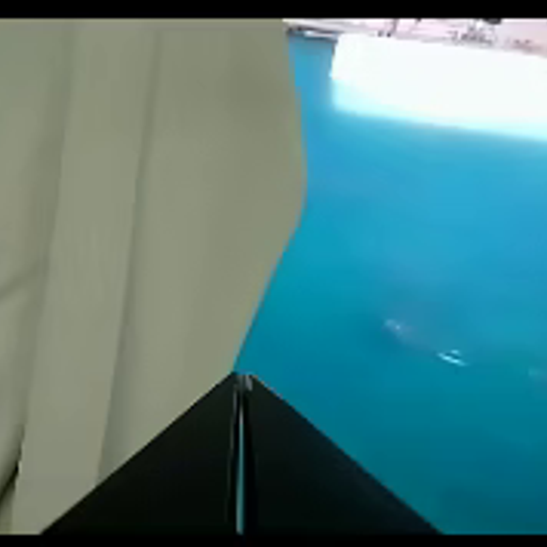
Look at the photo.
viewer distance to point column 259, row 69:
36.4 centimetres.
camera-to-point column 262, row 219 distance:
35.4 centimetres.
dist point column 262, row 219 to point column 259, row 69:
7.7 centimetres.
